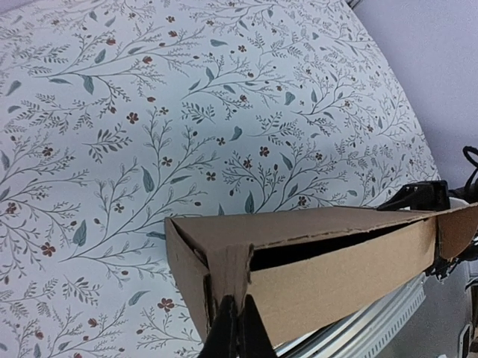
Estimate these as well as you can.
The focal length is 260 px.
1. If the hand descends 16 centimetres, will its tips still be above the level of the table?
yes
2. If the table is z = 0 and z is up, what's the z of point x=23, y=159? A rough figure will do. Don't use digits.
zero centimetres
